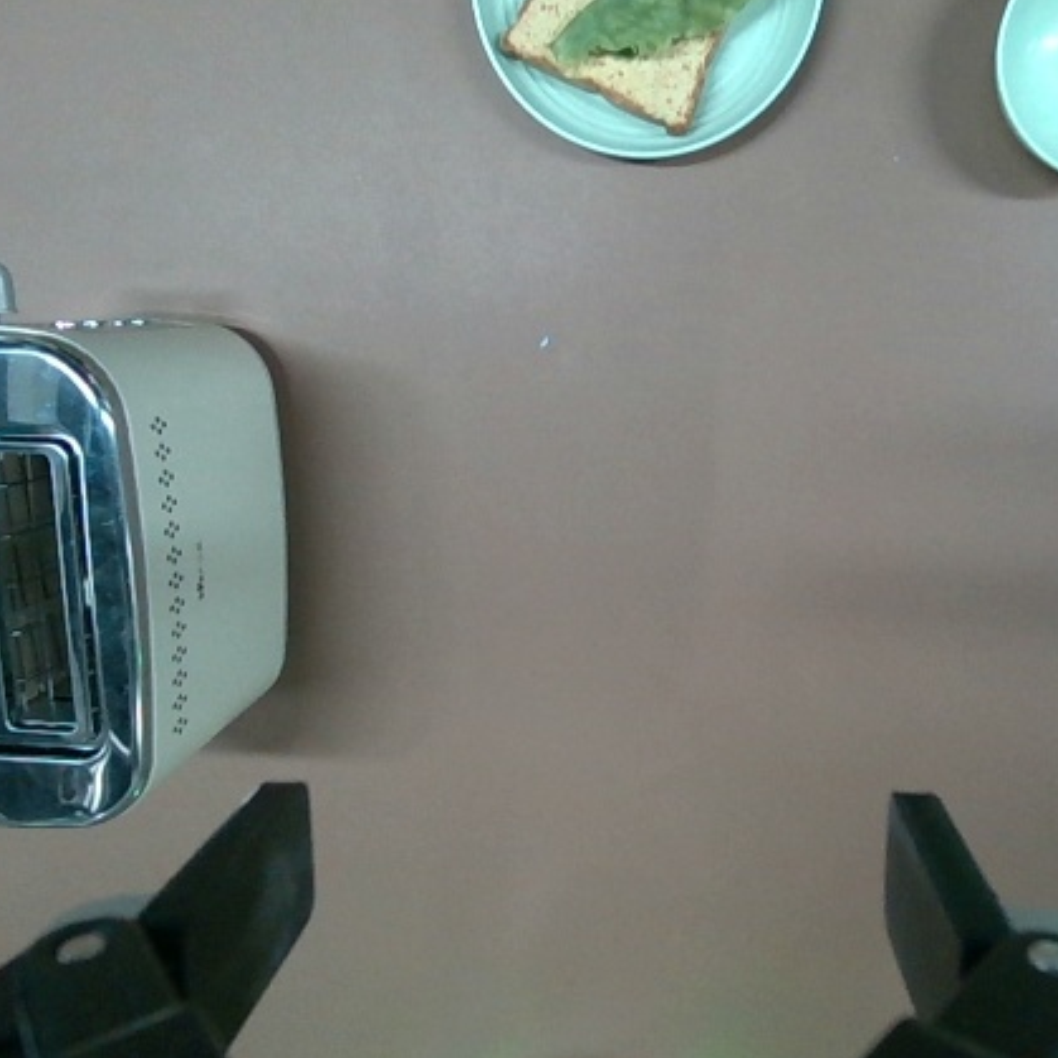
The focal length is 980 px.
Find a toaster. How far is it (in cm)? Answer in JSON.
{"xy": [102, 450], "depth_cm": 44.7}
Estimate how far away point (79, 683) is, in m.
0.471
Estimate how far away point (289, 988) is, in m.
0.695
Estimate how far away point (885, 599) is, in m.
0.616
